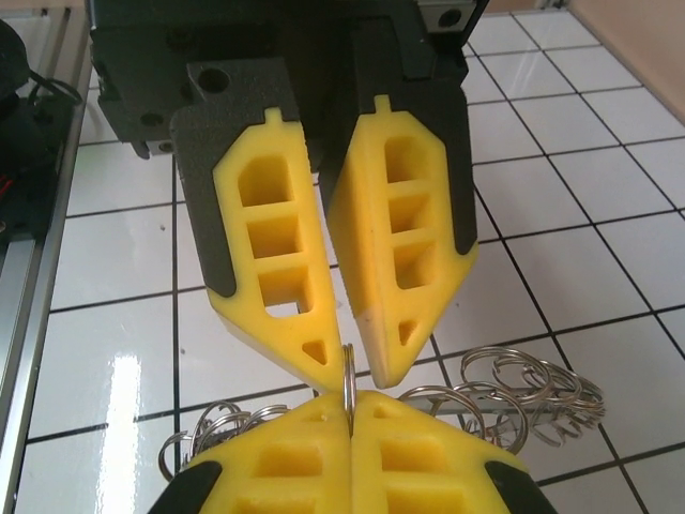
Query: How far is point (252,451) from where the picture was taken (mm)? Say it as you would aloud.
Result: Sixty-eight millimetres
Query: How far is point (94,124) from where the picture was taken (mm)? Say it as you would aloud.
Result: Four hundred sixty millimetres
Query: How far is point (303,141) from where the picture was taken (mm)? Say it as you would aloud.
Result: Ninety-one millimetres
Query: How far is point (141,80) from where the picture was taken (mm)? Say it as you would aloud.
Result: Ninety-seven millimetres
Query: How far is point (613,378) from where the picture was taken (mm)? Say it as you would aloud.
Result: Three hundred thirty millimetres
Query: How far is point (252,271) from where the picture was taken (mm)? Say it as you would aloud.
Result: Eighty-eight millimetres
